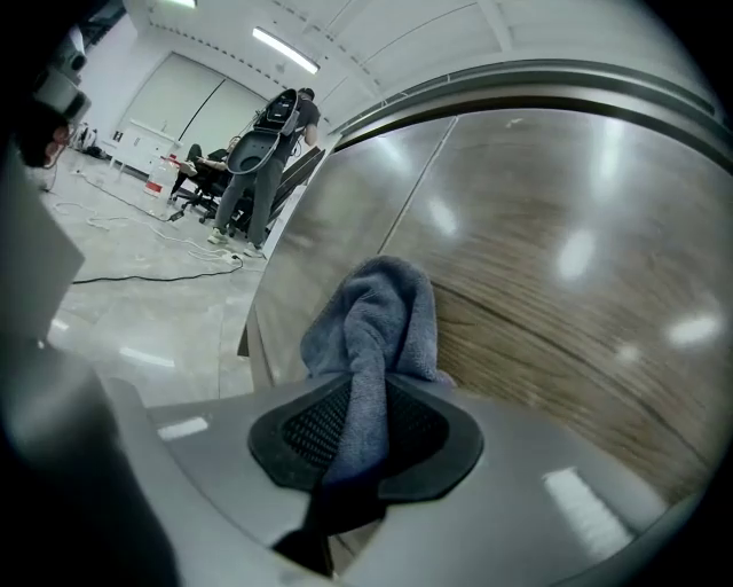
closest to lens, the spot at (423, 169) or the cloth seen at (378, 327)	The cloth seen at (378, 327)
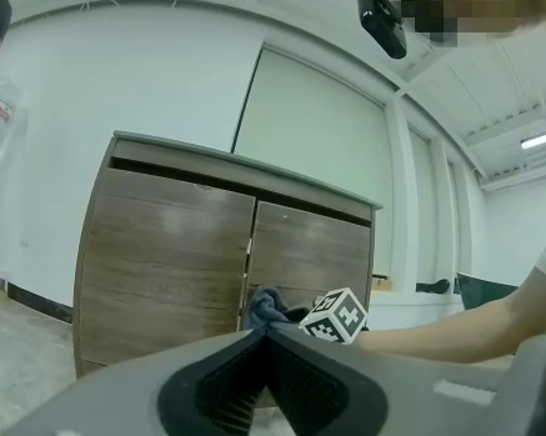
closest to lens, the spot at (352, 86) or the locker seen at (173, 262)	The locker seen at (173, 262)
